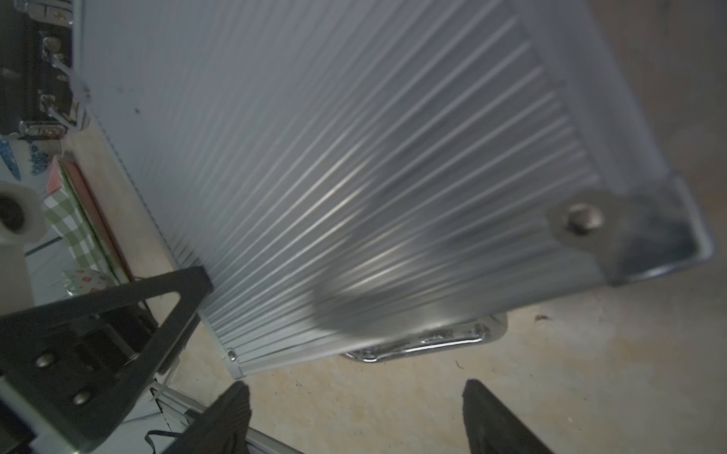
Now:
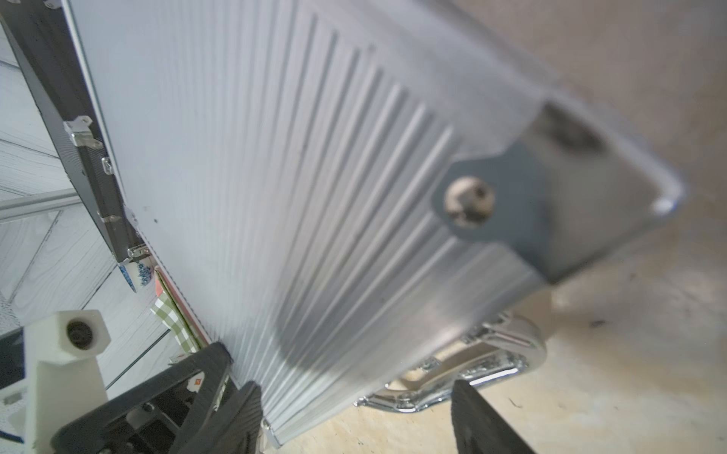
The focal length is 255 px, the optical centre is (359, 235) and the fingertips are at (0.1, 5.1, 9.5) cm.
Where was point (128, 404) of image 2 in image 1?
[75, 312]
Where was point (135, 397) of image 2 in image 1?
[83, 307]
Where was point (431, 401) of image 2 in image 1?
[386, 355]
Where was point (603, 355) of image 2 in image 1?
[537, 340]
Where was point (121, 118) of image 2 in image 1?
out of view
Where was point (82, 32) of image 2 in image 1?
out of view
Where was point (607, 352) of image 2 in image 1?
[540, 338]
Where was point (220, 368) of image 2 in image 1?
[199, 295]
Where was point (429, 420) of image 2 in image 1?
[379, 371]
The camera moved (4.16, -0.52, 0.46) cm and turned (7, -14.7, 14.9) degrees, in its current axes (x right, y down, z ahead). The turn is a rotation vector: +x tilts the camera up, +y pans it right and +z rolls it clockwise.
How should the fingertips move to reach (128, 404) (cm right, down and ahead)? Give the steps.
Match in image 1: (75, 312)
Lens distortion: small
Corrected for the turn = (75, 312) rotated by (-7, 14.7, -14.9) degrees = (207, 382)
Disparity in x = 207 − 128 = 79 px
Pixels from centre = 207 − 359 = -152 px
Depth = (focal length × move right − pixels from centre × move ahead) / disparity = (255 × 4.16 − (-152) × 0.46) / 79 = (1060.8 − (-69.92)) / 79 = 1130.72 / 79 = 14.3 cm
Right of the camera ≈ -13.0 cm
Down from the camera ≈ 8.9 cm
Offset = (right, down, depth) − fingertips = (-13.0, 8.9, 14.3) − (0.1, 5.1, 9.5) = (-13.1, 3.8, 4.8) cm
Would the fingertips close on that exact spot? no
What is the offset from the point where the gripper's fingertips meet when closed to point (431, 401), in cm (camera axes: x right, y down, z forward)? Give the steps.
Match in image 1: (386, 355)
Lens distortion: small
Corrected for the turn = (386, 355) rotated by (-7, 14.7, -14.9) degrees = (500, 385)
Disparity in x = 500 − 431 = 69 px
Pixels from centre = 500 − 359 = 141 px
Depth = (focal length × move right − pixels from centre × move ahead) / disparity = (255 × 4.16 − 141 × 0.46) / 69 = (1060.8 − 64.86) / 69 = 995.94 / 69 = 14.4 cm
Right of the camera ≈ 4.1 cm
Down from the camera ≈ 8.7 cm
Offset = (right, down, depth) − fingertips = (4.1, 8.7, 14.4) − (0.1, 5.1, 9.5) = (4.0, 3.6, 4.9) cm
Would the fingertips close on that exact spot? no
